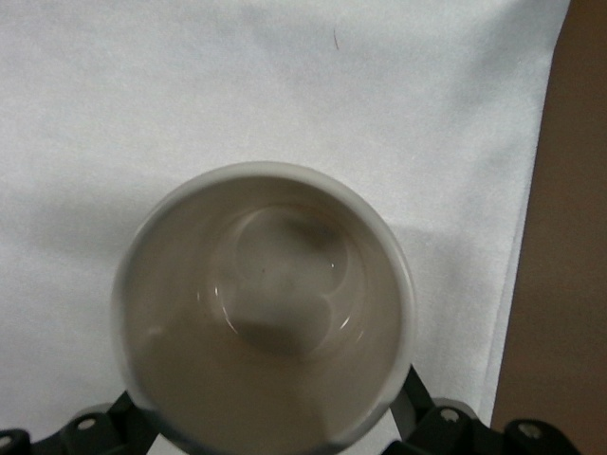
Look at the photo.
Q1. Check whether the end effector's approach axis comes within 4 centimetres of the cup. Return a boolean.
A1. True

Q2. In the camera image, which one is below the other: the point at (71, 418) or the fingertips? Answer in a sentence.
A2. The point at (71, 418) appears below the fingertips in the camera image.

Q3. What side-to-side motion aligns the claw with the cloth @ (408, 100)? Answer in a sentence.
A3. The sideways correction needed to align the end effector with the cloth is 6.5 centimetres to the right.

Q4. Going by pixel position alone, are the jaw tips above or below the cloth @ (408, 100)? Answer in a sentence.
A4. In the picture, the jaw tips are below the cloth @ (408, 100).

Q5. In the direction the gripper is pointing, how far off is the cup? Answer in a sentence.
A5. Ignoring sideways offset, the cup is ahead of the fingertips along the approach axis by 2.8 centimetres.

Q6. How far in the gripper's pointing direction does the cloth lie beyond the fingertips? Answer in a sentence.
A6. Counting only the direction the gripper points, the cloth is ahead of the jaw tips by 4.2 centimetres.

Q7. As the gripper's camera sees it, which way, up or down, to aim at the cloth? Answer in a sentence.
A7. For the jaws to point directly at the cloth, the camera frame direction is up.

